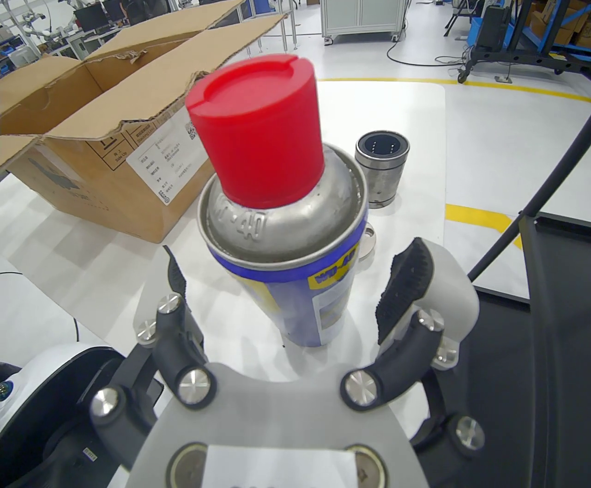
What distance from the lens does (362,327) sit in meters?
0.189

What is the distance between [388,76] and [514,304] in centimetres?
210.5

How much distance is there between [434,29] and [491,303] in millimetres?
3709

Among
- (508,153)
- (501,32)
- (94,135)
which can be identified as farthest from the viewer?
(501,32)

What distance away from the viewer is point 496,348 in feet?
1.977

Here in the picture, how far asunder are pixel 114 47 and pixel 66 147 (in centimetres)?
31.7

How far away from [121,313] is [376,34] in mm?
4014

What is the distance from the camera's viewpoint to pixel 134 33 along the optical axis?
0.353 meters

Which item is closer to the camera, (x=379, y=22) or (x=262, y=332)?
(x=262, y=332)

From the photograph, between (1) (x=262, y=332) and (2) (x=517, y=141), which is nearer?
(1) (x=262, y=332)

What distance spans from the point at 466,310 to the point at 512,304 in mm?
923

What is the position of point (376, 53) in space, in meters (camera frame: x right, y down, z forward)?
(0.988, -2.014, 2.327)

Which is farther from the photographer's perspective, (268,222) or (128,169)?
(128,169)

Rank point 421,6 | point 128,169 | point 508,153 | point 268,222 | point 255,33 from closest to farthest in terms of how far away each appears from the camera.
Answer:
point 268,222 → point 255,33 → point 128,169 → point 508,153 → point 421,6

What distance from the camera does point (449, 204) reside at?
98.9cm

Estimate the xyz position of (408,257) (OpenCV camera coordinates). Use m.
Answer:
(0.051, 0.010, 0.092)

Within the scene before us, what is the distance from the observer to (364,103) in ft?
1.306

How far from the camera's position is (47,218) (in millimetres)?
367

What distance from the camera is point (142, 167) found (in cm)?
23.6

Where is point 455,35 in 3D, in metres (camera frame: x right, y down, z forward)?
(2.016, -2.396, 2.374)

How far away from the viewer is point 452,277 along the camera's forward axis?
77 millimetres

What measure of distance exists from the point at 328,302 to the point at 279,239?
4.8 centimetres

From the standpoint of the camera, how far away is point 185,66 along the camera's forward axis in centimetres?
17.3
